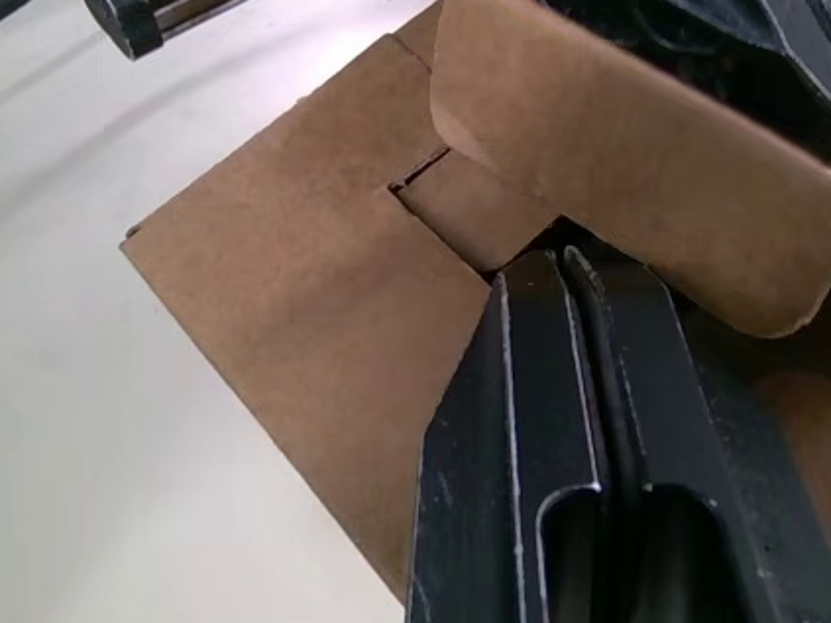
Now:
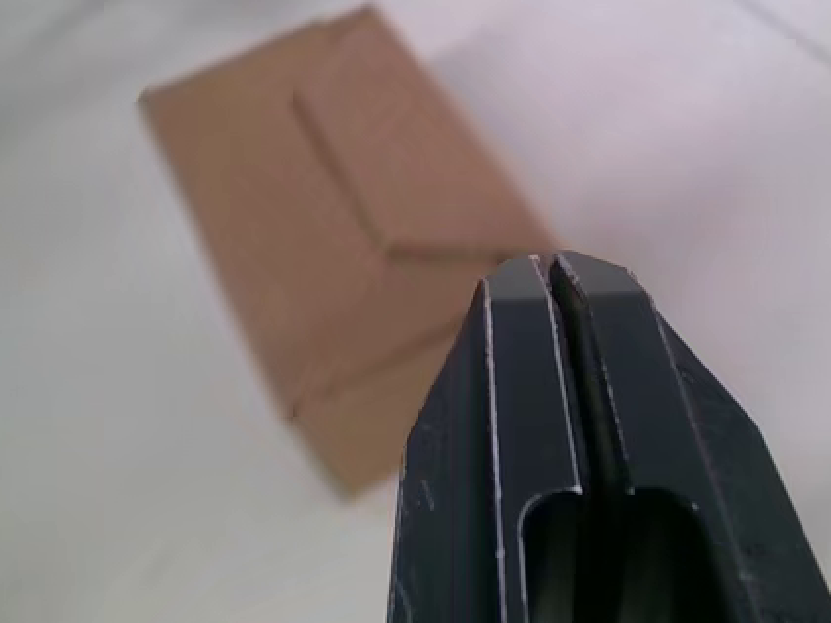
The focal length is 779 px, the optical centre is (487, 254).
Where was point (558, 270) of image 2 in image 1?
on the gripper
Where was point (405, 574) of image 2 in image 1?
on the gripper
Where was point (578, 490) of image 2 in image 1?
on the gripper
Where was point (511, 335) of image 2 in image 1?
on the gripper
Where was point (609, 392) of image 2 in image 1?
on the gripper
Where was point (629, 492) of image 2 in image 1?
on the gripper
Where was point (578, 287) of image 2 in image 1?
on the gripper
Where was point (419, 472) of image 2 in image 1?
on the gripper
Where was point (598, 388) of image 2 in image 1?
on the gripper
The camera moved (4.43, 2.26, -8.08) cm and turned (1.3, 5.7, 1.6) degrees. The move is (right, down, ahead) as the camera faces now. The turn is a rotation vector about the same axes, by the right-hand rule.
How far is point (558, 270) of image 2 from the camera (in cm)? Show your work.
Match in image 1: it moves with the camera, so can't triangulate
Depth ≈ 8.4 cm
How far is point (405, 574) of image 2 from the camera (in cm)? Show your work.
Match in image 1: it moves with the camera, so can't triangulate
Depth ≈ 5.8 cm
